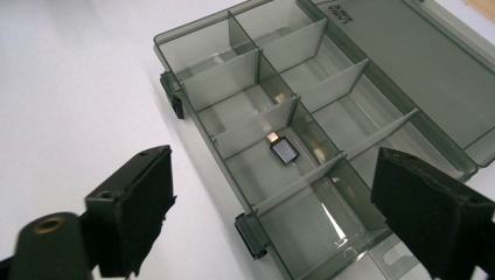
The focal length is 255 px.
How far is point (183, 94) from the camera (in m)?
0.17
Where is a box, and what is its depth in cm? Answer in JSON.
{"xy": [326, 35], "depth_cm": 21.4}
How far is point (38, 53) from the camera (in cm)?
24.1
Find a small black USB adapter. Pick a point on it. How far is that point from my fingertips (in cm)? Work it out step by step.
Where the fingertips would meet: at (267, 154), depth ~ 11.2 cm
Small black USB adapter: at (284, 151), depth ~ 19.1 cm
Ahead = object depth - fingertip depth = 19.1 - 11.2 = 7.9 cm
Right of the fingertips ~ 1.9 cm
Down from the fingertips ~ 0.2 cm
Straight-line distance = sqrt(ahead**2 + right**2 + down**2) = sqrt(7.9**2 + 1.9**2 + 0.2**2) = 8.1 cm
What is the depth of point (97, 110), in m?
0.21
